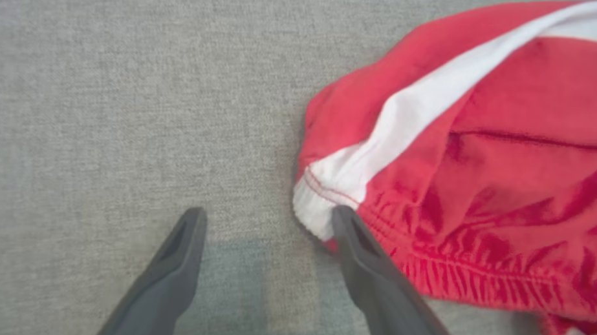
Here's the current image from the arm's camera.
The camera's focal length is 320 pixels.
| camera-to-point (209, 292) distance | 10 centimeters |
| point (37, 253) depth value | 9 centimeters |
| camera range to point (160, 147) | 11 centimeters |
